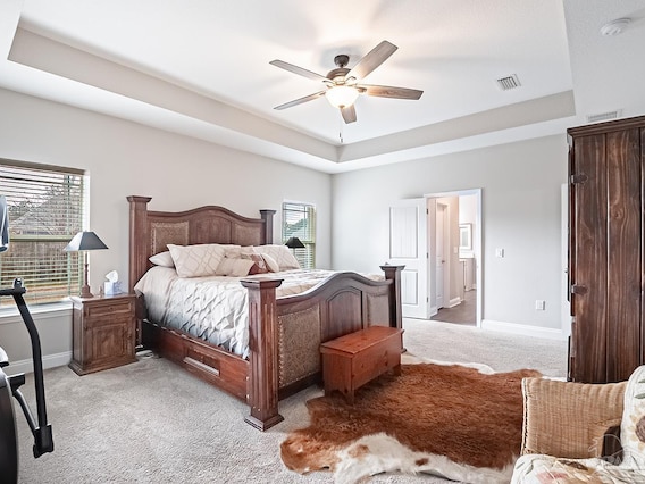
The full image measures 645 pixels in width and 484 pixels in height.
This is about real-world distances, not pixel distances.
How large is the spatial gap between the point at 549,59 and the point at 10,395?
4.60 m

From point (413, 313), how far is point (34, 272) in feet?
16.9

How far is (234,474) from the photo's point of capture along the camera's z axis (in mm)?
1863

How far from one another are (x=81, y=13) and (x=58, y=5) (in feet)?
0.45

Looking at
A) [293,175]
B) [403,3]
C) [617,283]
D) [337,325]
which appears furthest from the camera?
[293,175]

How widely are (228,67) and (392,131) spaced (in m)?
2.82

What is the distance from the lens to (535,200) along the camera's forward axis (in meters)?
4.92

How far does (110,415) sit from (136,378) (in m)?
0.66

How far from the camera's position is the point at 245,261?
4103 mm

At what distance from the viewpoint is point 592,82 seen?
10.2ft

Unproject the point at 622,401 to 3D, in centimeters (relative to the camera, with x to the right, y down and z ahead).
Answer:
(115, 61, 140)

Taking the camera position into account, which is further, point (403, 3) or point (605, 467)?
point (403, 3)

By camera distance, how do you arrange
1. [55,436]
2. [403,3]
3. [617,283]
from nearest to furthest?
[617,283]
[55,436]
[403,3]

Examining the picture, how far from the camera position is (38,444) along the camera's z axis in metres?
1.69

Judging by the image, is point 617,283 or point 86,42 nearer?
point 617,283

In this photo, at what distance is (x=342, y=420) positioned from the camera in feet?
7.88

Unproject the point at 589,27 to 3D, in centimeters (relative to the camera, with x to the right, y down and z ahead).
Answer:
(169, -136, 229)

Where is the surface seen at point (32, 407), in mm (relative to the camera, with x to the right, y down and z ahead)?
(-2184, 1243, 2528)

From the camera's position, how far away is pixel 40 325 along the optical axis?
3.27 m

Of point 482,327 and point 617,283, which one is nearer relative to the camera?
point 617,283

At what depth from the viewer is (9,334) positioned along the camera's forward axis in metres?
3.09

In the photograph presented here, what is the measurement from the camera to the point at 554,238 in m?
4.79

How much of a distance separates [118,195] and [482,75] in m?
4.15
